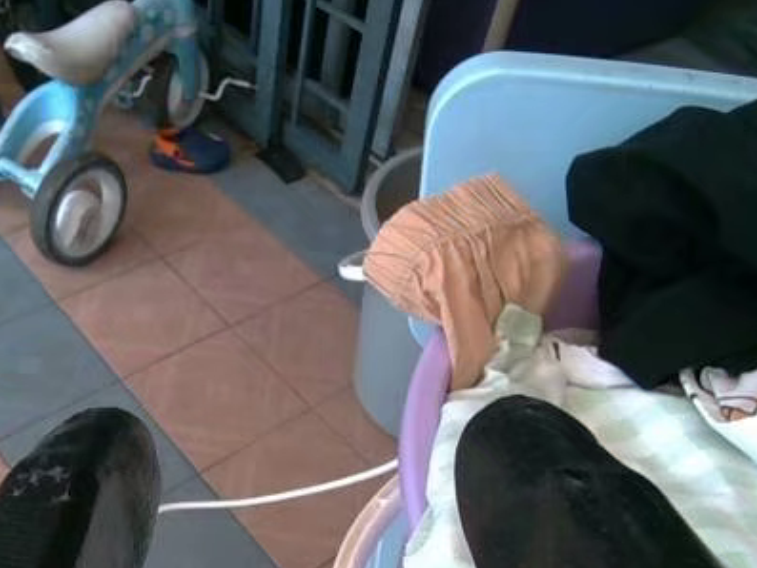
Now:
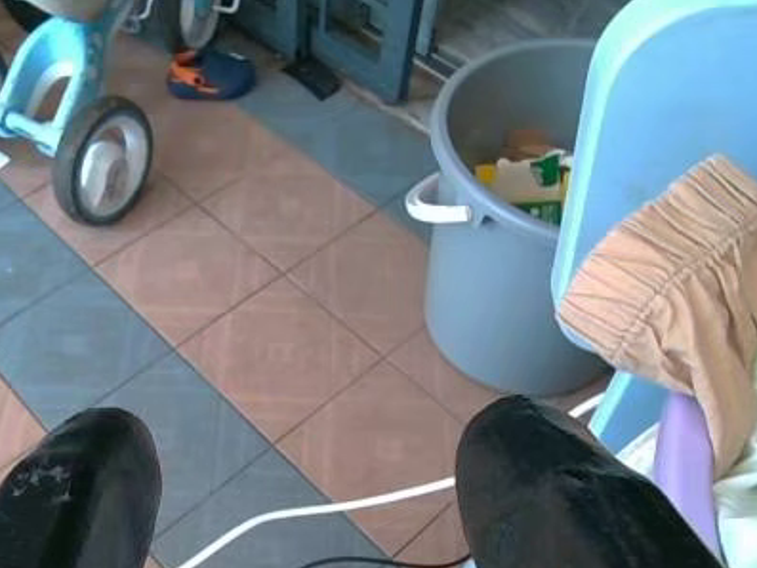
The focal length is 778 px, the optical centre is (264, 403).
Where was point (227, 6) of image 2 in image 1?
[211, 94]
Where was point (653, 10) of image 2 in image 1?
[462, 74]
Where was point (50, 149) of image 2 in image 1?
[32, 191]
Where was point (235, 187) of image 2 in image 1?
[197, 247]
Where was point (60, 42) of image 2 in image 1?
[55, 103]
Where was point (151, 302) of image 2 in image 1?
[105, 336]
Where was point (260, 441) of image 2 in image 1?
[188, 469]
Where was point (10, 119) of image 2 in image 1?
[1, 163]
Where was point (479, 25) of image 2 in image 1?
hidden
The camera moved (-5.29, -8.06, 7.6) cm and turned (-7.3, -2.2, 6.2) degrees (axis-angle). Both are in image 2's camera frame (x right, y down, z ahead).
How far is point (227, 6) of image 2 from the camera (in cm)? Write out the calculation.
Match in image 1: (211, 94)
Lens distortion: small
Corrected for the turn = (211, 94) rotated by (7.3, 2.2, -6.2) degrees = (198, -20)
Shift in x = 198 - 227 = -29 px
Pixels from centre = 198 - 264 = -66 px
Depth = (focal length × move right - pixels from centre × move ahead) / shift = (778 × (-5.29) - (-66) × 7.6) / (-29) = (-4115.62 - (-501.6)) / (-29) = -3614.02 / (-29) = 124.6 cm
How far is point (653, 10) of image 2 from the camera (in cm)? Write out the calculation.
Match in image 1: (462, 74)
Lens distortion: small
Corrected for the turn = (462, 74) rotated by (7.3, 2.2, -6.2) degrees = (463, -78)
Shift in x = 463 - 653 = -190 px
Pixels from centre = 463 - 264 = 199 px
Depth = (focal length × move right - pixels from centre × move ahead) / shift = (778 × (-5.29) - 199 × 7.6) / (-190) = (-4115.62 - 1512.4) / (-190) = -5628.02 / (-190) = 29.6 cm
